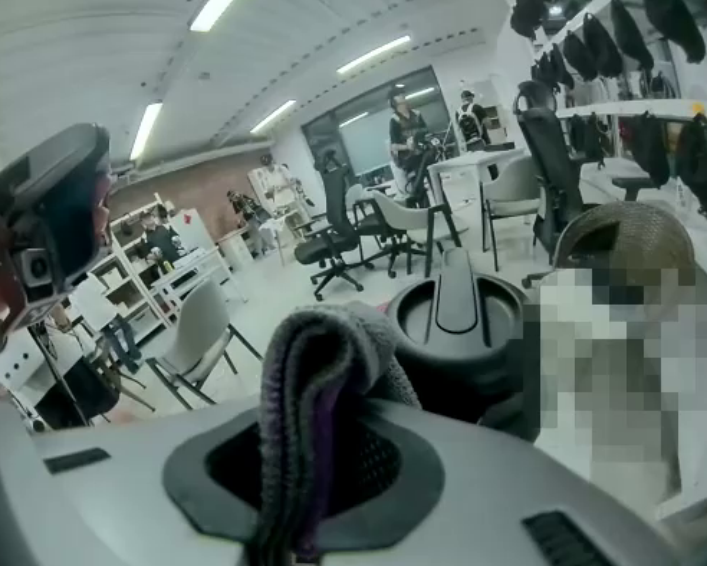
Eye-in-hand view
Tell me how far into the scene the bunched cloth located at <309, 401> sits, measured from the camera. Around 70 millimeters.
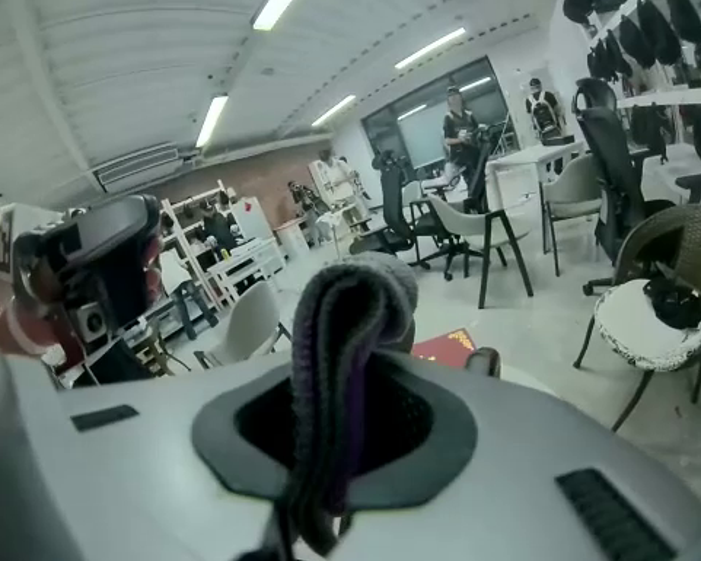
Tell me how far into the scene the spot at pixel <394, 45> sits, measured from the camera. Around 2044 millimeters.
